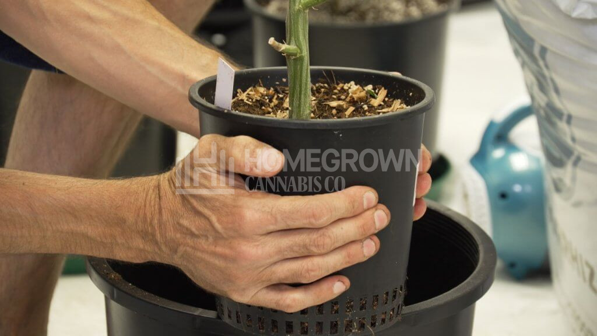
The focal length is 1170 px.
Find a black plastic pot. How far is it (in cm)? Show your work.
Position in the image: (424, 312)
Edge pixels: (108, 304), (493, 270)
Apparent size = sqrt((493 - 108)^2 + (304 - 270)^2) = 386 px
Actual size ≈ 32.8 cm
Distance = focal length * actual size / apparent size = 1170 * 32.8 / 386 = 99.4 cm
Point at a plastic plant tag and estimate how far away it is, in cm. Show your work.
Position in the image: (224, 86)
Edge pixels: (224, 60), (224, 108)
Apparent size = 108 - 60 = 48 px
Actual size ≈ 3.6 cm
Distance = focal length * actual size / apparent size = 1170 * 3.6 / 48 = 87.8 cm
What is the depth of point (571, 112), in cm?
109.1
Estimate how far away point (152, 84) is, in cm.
109.3
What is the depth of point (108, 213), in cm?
93.0
